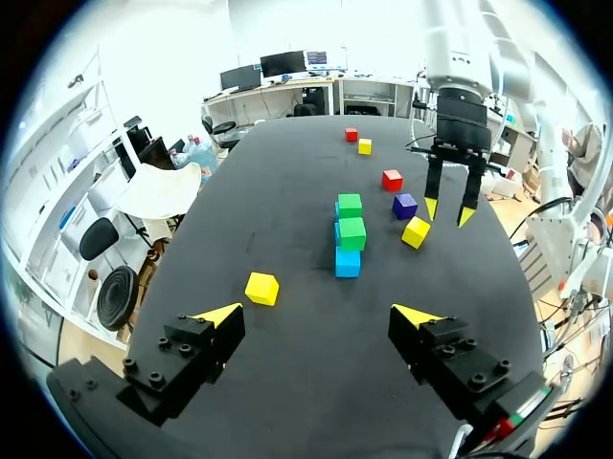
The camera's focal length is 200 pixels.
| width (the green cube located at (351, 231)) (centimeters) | 3.1 |
